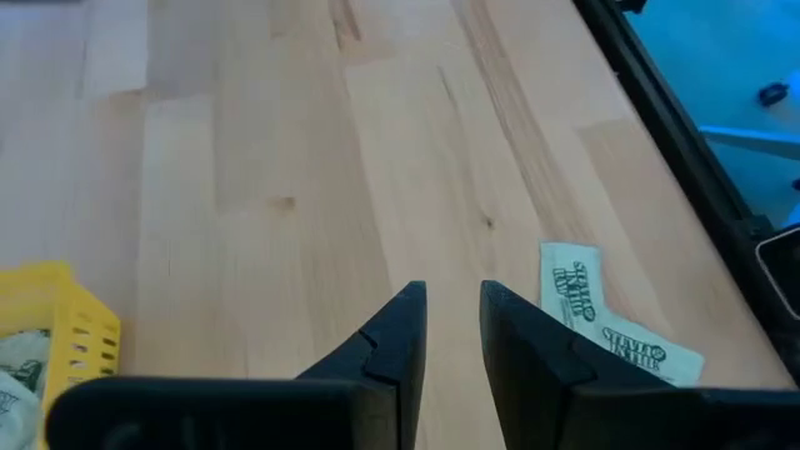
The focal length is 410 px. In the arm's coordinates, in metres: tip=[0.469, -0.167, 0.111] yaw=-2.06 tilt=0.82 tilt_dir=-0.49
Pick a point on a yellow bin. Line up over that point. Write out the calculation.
Yellow bin: pixel (45, 301)
Spot straight below the gripper: (423, 364)
Offset right in the image ≈ -0.178 m
Offset up in the image ≈ 0.022 m
Image right, in the arm's axes = (cos(yaw), sin(yaw)) = (cos(-2.06), sin(-2.06)) = (-0.470, -0.883)
Image up, in the arm's axes = (-sin(yaw), cos(yaw)) = (0.883, -0.470)
Move = offset right × image right + offset up × image up = -0.178 × (-0.470, -0.883) + 0.022 × (0.883, -0.470) = (0.103, 0.147) m
Goal = tip + move = (0.469, -0.167) + (0.103, 0.147) = (0.572, -0.020) m
Distance to move = √(0.103² + 0.147²) = 0.179 m
Already lined up (within 0.02 m)? 0.179 ≥ 0.02, so no
